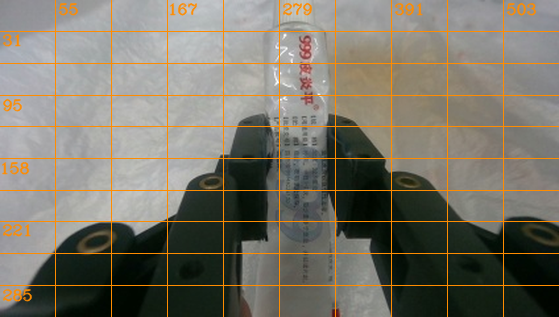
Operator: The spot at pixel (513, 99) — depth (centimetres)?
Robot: 17.1 centimeters, roughly.
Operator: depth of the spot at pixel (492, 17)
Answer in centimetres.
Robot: Looks like 21.1 centimeters.
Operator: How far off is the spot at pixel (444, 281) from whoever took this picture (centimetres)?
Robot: 4.8 centimeters.
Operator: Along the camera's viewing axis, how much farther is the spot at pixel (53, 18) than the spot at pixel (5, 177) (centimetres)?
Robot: Roughly 5.5 centimeters.
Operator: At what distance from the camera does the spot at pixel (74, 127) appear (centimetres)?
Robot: It's about 15.0 centimeters away.
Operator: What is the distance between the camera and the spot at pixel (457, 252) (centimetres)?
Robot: 5.4 centimeters from the camera.
